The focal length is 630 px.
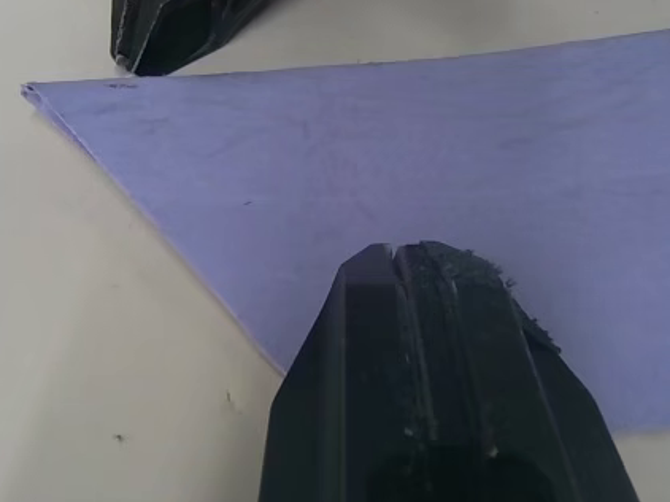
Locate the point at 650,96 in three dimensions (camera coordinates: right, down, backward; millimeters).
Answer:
(57, -28, -109)

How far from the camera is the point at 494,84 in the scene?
0.114 metres

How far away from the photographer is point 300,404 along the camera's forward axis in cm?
6.5

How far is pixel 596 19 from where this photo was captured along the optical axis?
4.97 inches

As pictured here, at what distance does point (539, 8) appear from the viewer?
0.422 feet

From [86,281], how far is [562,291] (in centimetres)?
7.7

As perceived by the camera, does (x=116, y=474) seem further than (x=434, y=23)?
No

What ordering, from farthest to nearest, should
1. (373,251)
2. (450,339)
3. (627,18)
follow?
(627,18)
(373,251)
(450,339)

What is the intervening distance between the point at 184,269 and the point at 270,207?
17 millimetres

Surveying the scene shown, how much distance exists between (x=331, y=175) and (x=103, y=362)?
0.155 feet

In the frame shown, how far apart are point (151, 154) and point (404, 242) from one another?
48 mm

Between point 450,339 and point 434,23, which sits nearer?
point 450,339

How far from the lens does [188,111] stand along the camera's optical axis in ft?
0.375

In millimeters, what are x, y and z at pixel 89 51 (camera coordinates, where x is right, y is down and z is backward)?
(-52, -42, -131)

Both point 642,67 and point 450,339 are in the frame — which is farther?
point 642,67

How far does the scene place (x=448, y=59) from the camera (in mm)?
117

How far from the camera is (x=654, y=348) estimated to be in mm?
91

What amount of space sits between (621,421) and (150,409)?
6.8 cm

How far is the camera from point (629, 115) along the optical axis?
10.8cm

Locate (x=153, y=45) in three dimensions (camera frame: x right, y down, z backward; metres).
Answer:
(-0.036, -0.040, -0.121)

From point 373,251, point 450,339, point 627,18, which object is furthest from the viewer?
point 627,18

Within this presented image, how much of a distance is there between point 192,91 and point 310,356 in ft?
0.219

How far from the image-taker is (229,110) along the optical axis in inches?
4.47
